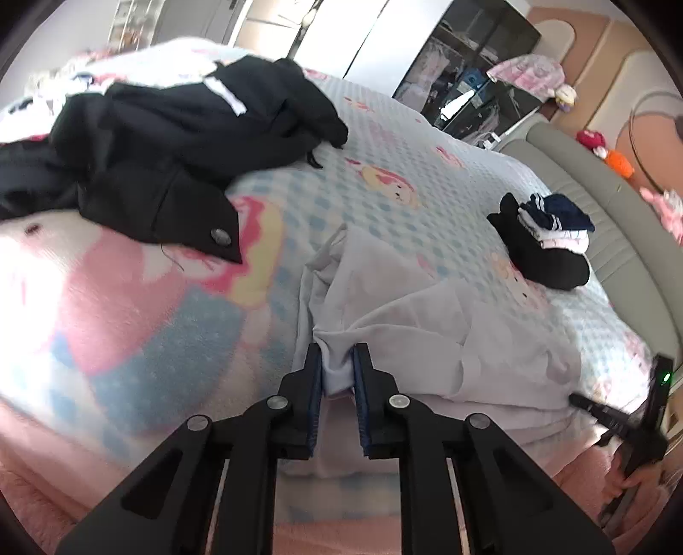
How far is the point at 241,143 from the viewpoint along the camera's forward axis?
0.236 meters

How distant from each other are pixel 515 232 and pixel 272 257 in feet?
1.817

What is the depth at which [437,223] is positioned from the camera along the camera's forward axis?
1.211ft

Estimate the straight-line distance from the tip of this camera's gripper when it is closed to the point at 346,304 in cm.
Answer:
2.5

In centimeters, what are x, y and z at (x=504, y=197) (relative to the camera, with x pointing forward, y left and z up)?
(54.4, -43.2, 22.0)

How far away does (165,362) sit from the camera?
7.9cm

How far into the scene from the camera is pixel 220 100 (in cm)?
25.4

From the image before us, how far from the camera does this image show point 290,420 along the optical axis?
71 millimetres

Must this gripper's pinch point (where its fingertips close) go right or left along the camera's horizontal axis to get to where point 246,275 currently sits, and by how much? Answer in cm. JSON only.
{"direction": "left", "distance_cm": 4.9}

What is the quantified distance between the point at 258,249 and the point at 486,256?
1.216 feet

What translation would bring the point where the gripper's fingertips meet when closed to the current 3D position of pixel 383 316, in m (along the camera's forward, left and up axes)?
(0.002, -0.025, 0.018)

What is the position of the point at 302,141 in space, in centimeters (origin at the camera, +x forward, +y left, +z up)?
(29.9, 4.1, 18.2)

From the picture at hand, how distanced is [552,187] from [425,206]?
1.029m

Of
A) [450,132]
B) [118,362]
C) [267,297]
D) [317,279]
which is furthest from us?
[450,132]

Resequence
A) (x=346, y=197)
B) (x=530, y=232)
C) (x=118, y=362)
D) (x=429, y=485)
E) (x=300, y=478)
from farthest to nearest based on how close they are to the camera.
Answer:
1. (x=530, y=232)
2. (x=346, y=197)
3. (x=300, y=478)
4. (x=118, y=362)
5. (x=429, y=485)

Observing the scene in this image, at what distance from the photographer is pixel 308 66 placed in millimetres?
1407

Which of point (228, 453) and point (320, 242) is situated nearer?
point (228, 453)

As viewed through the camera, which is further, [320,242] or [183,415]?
[320,242]

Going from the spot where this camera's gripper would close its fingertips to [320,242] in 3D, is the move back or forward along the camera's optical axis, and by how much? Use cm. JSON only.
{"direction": "forward", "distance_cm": 8.3}

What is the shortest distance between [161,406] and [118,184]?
0.433 ft

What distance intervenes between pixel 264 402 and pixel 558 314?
604mm

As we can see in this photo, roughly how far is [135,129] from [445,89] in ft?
7.254

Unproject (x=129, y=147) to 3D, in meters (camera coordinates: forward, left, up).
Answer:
(0.151, 0.177, 0.118)

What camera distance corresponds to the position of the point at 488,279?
12.94 inches

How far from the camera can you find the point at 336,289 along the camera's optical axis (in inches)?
5.30

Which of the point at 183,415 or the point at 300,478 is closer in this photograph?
the point at 183,415

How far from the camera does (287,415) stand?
7.1cm
